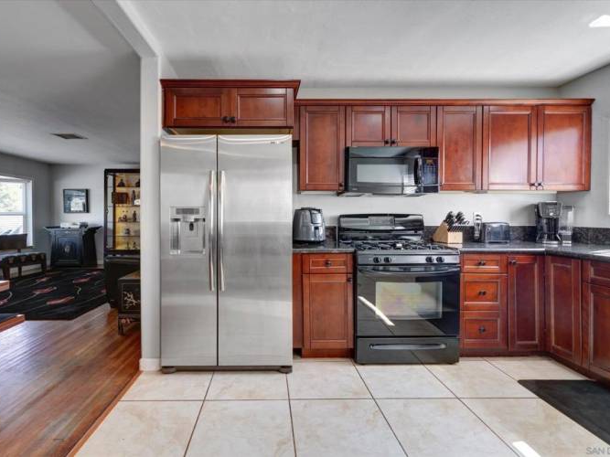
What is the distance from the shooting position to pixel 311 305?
2.72m

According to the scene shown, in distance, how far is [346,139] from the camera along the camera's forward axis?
3.02 m

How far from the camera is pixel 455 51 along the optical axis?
2677mm

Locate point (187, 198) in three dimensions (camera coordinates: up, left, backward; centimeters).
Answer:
(22, 89, -249)

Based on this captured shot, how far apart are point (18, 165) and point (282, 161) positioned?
7.21 metres

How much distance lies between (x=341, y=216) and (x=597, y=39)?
232 cm

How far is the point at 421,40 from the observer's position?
251cm

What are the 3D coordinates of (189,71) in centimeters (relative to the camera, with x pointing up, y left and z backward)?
(140, 103, -296)

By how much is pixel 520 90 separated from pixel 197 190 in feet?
10.8

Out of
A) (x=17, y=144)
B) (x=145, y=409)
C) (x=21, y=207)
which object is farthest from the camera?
(x=21, y=207)

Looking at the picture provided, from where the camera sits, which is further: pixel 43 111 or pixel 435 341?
pixel 43 111

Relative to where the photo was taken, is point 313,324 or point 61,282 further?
point 61,282

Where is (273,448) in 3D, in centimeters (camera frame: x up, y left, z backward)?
(-114, 16, -172)

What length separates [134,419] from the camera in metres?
1.95

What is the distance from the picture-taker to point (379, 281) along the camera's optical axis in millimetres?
2693

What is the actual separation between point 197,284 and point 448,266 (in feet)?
6.50

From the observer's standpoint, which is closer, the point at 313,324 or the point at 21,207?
the point at 313,324

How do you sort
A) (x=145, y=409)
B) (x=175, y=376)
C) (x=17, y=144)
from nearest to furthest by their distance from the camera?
(x=145, y=409) → (x=175, y=376) → (x=17, y=144)

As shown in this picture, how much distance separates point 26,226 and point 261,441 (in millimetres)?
8015

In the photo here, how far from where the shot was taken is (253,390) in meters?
2.29

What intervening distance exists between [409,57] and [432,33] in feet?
1.14

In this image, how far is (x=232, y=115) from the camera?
2706 millimetres

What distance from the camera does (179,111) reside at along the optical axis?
267 centimetres
